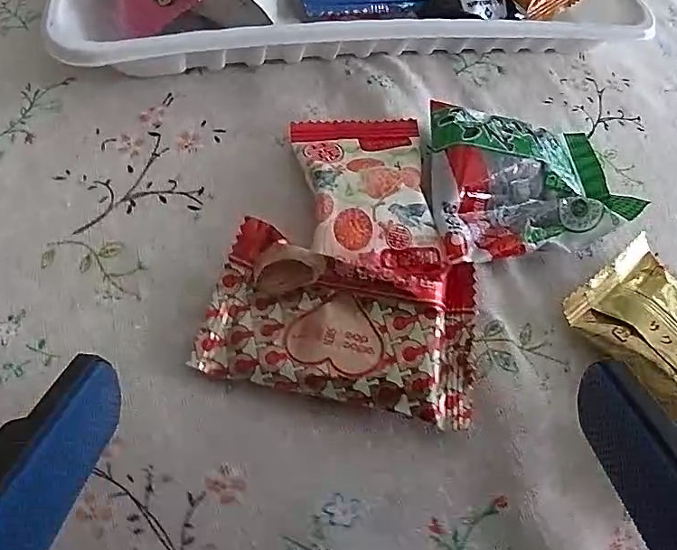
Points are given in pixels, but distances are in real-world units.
| the point at [566, 219] / the point at [217, 13] distance | 0.16 m |
| depth difference (the point at [480, 79] farther than the point at [365, 383]) | 0.08 m |
| the point at [371, 52]-the point at [566, 219] closer to camera | the point at [566, 219] |
| camera-to-point at [315, 415] distance | 0.16 m |
| the point at [217, 13] z-depth | 0.21 m |
| the point at [160, 430] camera distance | 0.15 m |
